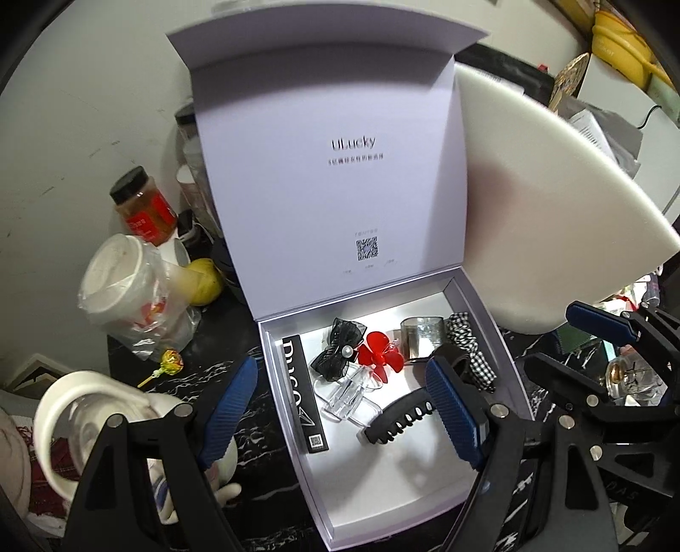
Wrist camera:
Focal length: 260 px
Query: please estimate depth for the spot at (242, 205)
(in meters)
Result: 0.178 meters, roughly.
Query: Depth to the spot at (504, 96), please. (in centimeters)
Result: About 13.4 centimeters from the camera.
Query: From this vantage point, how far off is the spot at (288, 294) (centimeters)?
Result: About 22.6 centimeters from the camera.
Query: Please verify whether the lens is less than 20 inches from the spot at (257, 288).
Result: Yes
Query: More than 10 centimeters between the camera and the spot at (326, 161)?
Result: Yes
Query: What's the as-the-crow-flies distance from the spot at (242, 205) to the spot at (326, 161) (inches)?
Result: Just about 2.8 inches.
